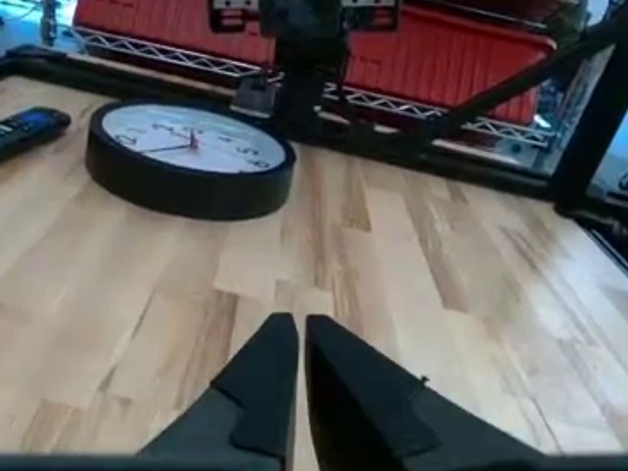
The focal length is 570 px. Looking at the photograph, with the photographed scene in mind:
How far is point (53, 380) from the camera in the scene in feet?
0.986

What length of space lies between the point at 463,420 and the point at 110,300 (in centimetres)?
35.2

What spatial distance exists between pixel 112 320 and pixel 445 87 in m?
0.800

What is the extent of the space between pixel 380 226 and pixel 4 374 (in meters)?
0.422

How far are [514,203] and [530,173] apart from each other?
8.3 cm

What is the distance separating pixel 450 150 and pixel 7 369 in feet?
2.345

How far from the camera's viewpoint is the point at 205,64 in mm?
925

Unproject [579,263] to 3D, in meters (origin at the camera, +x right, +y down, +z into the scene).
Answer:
(0.299, 0.032, 0.683)

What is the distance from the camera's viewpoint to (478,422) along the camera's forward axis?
6.8 centimetres

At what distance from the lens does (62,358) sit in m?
0.317

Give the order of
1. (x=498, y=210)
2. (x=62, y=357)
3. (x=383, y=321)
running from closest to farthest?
(x=62, y=357) < (x=383, y=321) < (x=498, y=210)

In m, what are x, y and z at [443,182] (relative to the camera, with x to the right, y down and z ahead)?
(0.181, -0.075, 0.839)

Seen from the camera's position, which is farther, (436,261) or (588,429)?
(436,261)

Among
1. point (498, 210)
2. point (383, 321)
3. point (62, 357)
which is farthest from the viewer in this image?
point (498, 210)

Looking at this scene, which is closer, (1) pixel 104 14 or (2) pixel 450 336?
(2) pixel 450 336

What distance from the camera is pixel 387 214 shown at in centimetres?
67.1

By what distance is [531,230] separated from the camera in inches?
29.43

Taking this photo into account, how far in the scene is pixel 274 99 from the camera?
30.37 inches

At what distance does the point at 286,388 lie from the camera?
0.243ft

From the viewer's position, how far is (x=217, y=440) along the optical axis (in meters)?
0.060

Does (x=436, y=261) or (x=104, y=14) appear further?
(x=104, y=14)

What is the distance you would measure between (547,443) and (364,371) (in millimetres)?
338

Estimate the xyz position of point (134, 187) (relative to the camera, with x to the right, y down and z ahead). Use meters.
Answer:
(-0.168, -0.045, 0.521)
